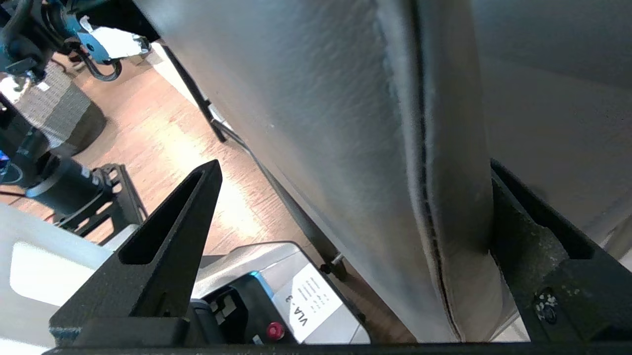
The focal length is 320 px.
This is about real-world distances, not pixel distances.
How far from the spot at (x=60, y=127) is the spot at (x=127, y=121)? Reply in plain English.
The 3D distance between the spot at (x=127, y=121) and the spot at (x=60, y=127) comes to 0.35 m.
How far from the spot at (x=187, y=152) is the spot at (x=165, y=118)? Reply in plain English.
The 3D distance between the spot at (x=165, y=118) and the spot at (x=187, y=152) comes to 0.39 m.
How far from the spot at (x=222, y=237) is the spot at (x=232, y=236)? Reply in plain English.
The 3D distance between the spot at (x=232, y=236) and the spot at (x=222, y=237) comes to 0.04 m.
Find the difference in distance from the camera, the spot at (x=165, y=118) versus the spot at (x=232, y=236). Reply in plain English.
The range offset of the spot at (x=165, y=118) beyond the spot at (x=232, y=236) is 0.62 m.
